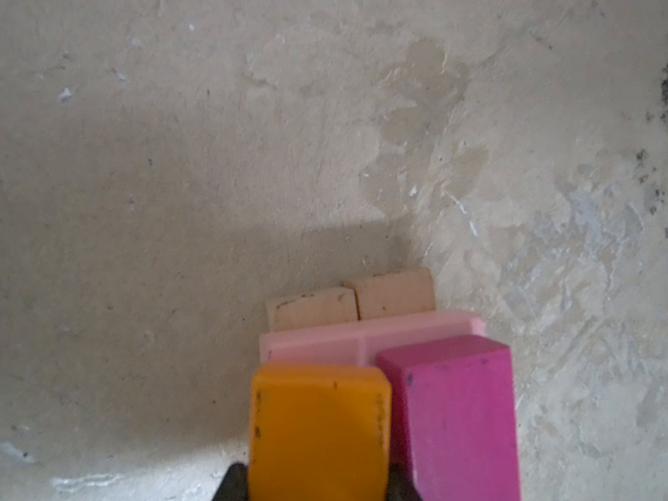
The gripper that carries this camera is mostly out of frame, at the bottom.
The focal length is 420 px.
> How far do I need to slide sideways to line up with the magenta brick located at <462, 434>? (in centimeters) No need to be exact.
Right by 3 cm.
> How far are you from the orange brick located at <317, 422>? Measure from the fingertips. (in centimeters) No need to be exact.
2 cm.
